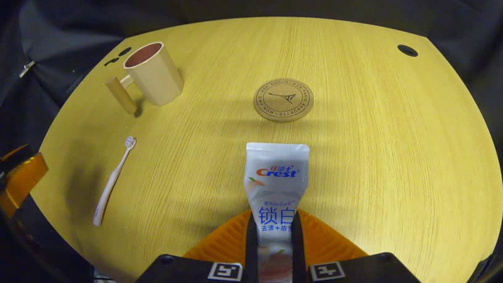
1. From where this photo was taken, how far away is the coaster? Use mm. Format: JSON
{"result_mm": 318}
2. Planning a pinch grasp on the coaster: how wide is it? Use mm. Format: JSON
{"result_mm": 98}
